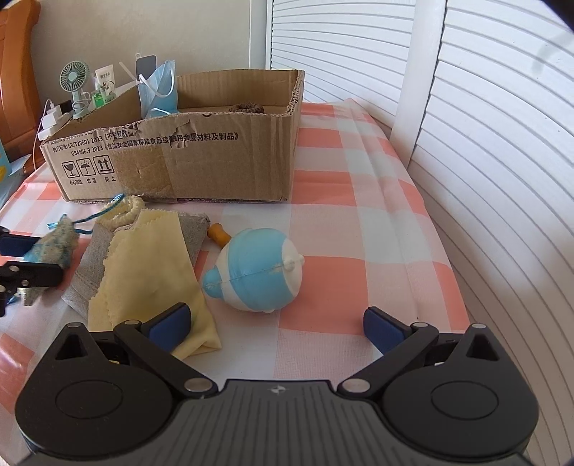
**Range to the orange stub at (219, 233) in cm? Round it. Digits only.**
19

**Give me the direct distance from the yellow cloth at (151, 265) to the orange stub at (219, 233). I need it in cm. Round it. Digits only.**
6

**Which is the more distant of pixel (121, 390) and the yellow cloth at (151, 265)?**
yellow cloth at (151, 265)

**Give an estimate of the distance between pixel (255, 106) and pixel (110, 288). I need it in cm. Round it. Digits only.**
30

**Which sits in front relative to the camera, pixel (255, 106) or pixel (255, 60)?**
pixel (255, 106)

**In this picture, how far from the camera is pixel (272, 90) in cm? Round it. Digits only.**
36

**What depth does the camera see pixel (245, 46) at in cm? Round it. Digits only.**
79

